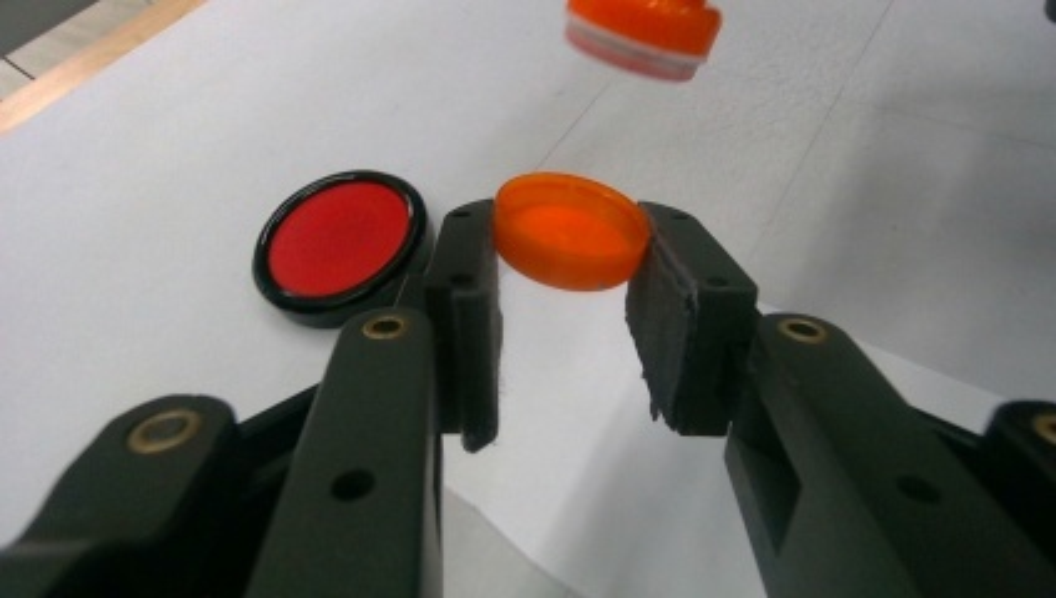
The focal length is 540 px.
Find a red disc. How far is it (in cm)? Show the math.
Location: (339, 240)
Opposite edges: (275, 281), (402, 196)
Span in pixels = sqrt((402 - 275)^2 + (281 - 196)^2) = 153 px
True span ≈ 5.6 cm
Distance = focal length * true span / span in pixels = 540 * 5.6 / 153 = 19.8 cm
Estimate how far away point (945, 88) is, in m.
0.217
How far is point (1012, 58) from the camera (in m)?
0.221
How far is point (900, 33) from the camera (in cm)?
24.0
